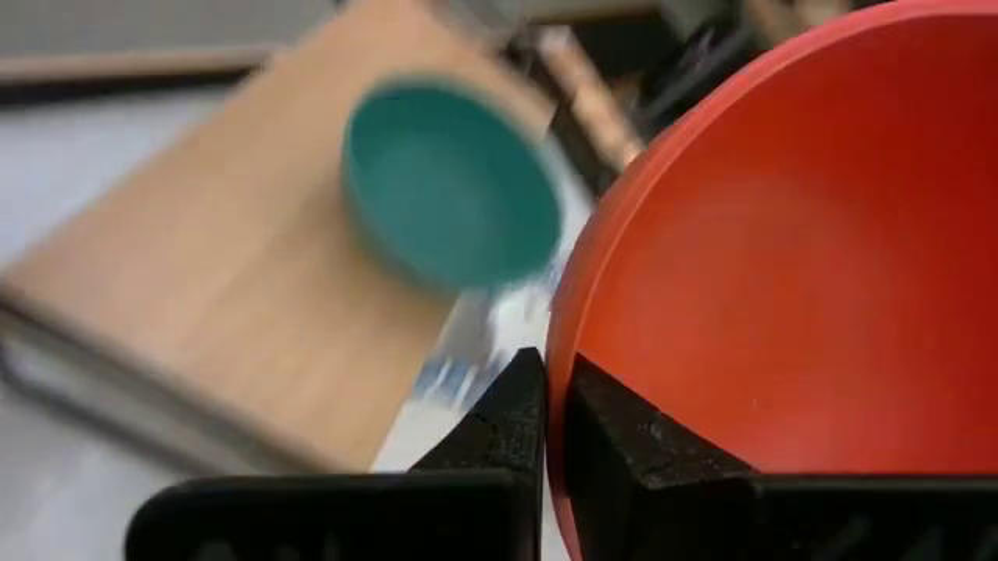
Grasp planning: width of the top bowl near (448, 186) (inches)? 6.2
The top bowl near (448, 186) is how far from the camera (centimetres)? 37.6
